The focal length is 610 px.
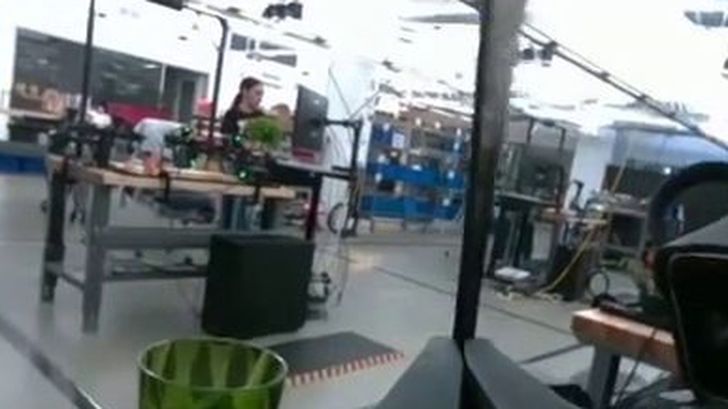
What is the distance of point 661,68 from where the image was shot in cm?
542.3

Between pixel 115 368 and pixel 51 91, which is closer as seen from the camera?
pixel 115 368

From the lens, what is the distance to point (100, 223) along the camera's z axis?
11.081ft

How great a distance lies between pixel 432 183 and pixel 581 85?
65.36 inches

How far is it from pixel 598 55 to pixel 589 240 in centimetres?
167.0

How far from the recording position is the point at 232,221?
13.830 ft

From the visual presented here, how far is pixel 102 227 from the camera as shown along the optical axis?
3393mm

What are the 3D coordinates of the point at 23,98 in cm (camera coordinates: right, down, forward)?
(-282.8, -86.6, 537.8)

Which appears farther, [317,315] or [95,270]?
[317,315]

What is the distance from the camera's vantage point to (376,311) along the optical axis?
455.8 cm

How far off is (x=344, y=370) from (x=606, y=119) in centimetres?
365.3

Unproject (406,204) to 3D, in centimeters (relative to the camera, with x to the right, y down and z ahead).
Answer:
(42.9, 0.9, 607.0)

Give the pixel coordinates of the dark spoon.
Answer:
(489, 142)

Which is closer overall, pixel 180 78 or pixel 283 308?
pixel 283 308

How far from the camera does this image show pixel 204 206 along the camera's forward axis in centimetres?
421.8

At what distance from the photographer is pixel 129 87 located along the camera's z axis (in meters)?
5.193

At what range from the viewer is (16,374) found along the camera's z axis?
2652 millimetres

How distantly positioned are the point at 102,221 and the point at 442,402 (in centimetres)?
359.5
